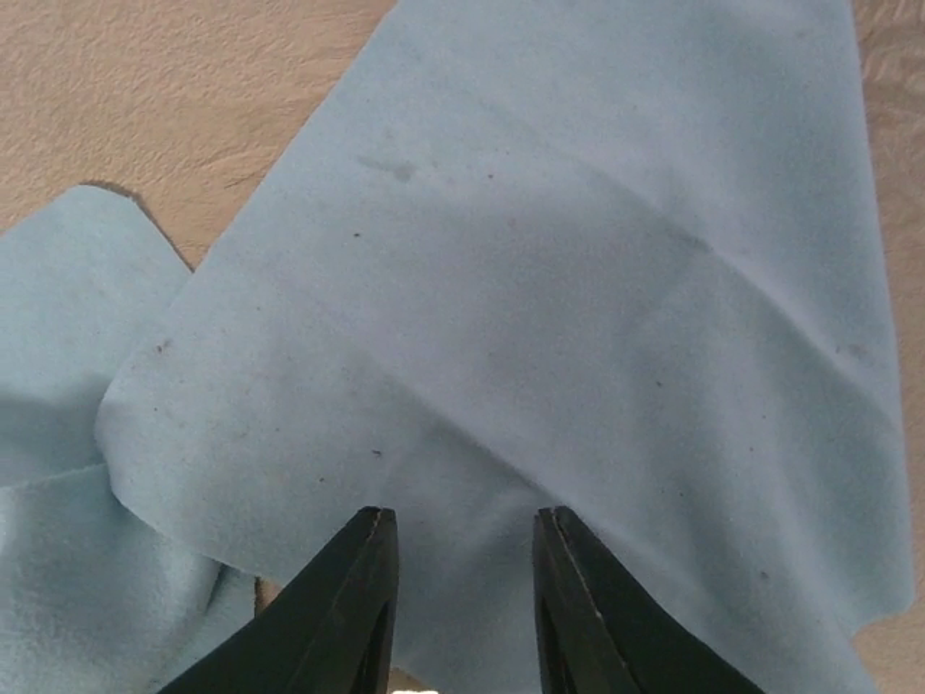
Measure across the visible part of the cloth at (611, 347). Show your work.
Actual span: about 13.2 cm
Endpoints: (139, 347), (895, 347)
Span in pixels = 895 - 139 = 756 px
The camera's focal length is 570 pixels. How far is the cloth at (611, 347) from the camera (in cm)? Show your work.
Depth = focal length * actual span / span in pixels = 570 * 13.2 / 756 = 10.0 cm
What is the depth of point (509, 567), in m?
0.10
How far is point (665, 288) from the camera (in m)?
0.10
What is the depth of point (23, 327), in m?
0.10
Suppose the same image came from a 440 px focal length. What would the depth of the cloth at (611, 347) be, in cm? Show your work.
Depth = focal length * actual span / span in pixels = 440 * 13.2 / 756 = 7.7 cm
